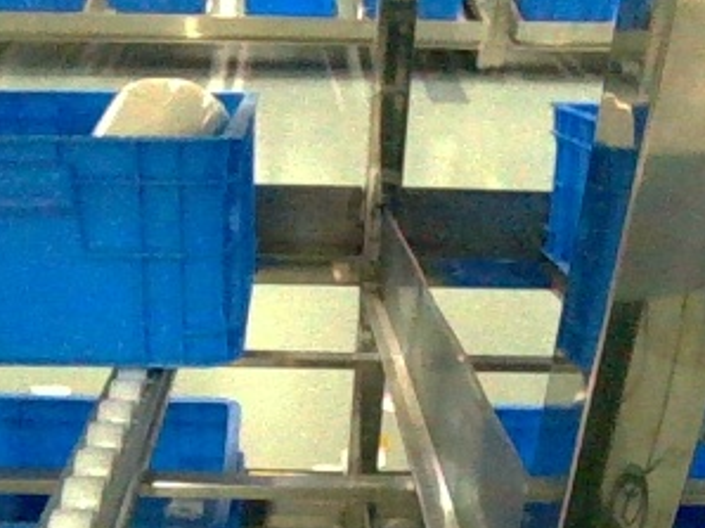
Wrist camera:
pixel (372, 318) or pixel (112, 259) farther away - pixel (372, 318)
depth diff pixel (306, 233) - pixel (630, 200) - 81 centimetres
spatial distance pixel (306, 233) to pixel (147, 377) - 43 centimetres
